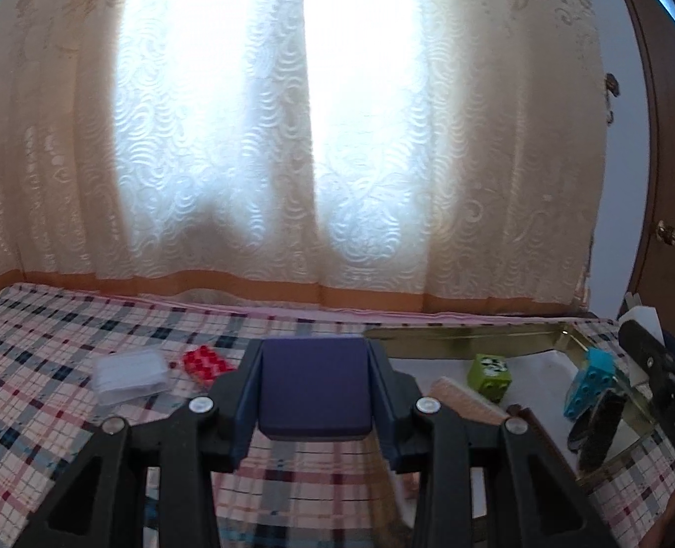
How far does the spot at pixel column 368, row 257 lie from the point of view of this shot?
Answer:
0.379 m
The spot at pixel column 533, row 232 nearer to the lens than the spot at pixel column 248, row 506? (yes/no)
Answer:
No
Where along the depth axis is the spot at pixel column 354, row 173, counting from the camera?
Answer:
0.334 m
